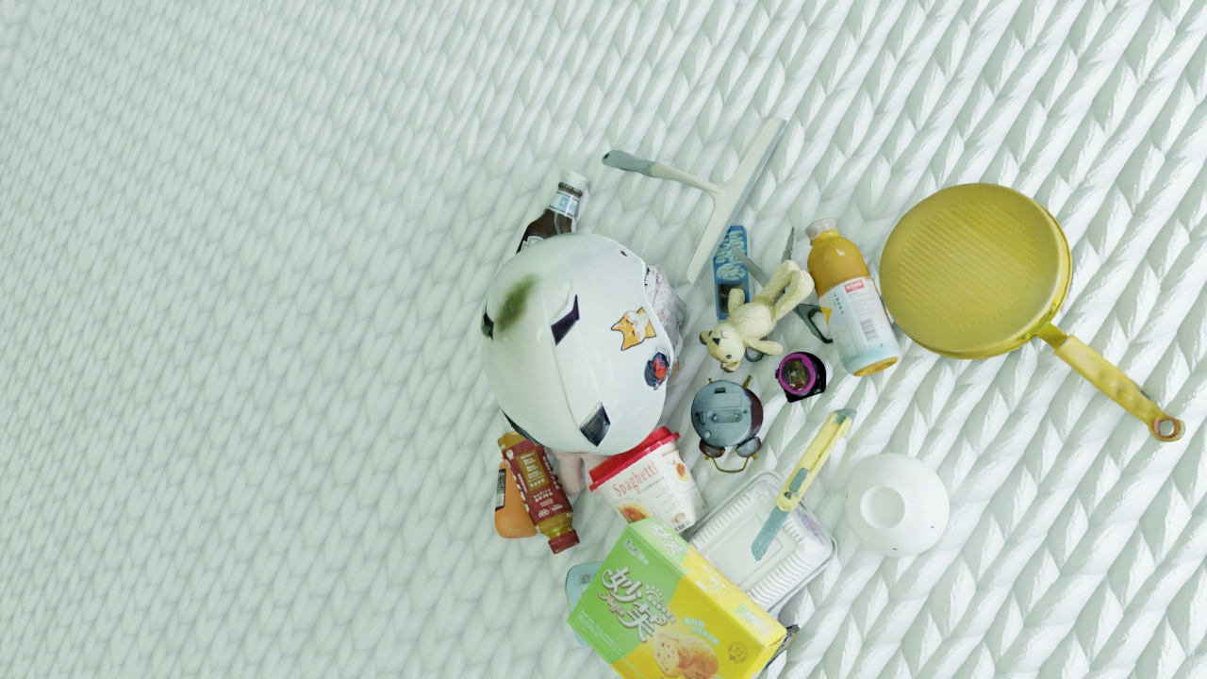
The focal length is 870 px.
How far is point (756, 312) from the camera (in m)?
1.01
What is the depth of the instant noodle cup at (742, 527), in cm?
103.5
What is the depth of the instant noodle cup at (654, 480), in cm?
109.9
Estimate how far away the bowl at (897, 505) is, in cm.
96.9
